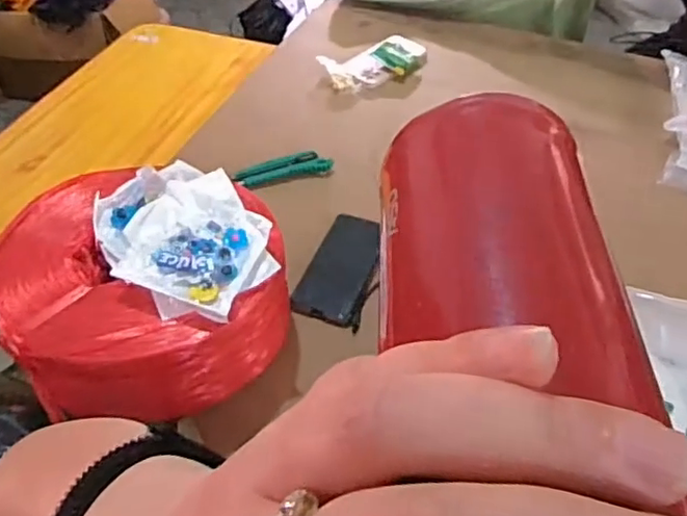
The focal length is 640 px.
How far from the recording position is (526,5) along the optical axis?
51.04 inches

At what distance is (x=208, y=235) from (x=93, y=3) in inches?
67.42

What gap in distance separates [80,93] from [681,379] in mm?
1021

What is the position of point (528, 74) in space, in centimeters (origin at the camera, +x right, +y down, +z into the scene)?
(33.3, -33.0, 114.1)

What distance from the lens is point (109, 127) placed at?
1.053 m

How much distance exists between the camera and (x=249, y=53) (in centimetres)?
120.2

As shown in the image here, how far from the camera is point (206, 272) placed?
0.585 meters

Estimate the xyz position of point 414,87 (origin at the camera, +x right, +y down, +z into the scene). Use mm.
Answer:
(120, -288, 1078)

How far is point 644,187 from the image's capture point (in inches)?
37.64

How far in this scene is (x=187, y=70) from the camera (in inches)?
46.07

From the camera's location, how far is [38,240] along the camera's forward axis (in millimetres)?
644

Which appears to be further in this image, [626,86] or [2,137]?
[626,86]

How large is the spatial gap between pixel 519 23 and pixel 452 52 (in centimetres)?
23.5

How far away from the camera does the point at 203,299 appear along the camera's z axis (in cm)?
57.3

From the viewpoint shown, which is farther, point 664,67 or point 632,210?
point 664,67

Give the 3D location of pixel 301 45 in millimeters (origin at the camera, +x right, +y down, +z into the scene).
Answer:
(-78, -398, 1190)

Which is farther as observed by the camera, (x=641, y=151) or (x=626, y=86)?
(x=626, y=86)

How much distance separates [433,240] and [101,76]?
1.133 metres

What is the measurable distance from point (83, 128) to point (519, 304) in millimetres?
1035

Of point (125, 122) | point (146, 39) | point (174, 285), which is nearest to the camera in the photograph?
point (174, 285)

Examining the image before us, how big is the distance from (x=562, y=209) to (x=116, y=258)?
521 millimetres

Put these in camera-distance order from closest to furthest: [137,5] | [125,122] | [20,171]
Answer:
[20,171] → [125,122] → [137,5]

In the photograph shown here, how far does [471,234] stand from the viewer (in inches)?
6.50
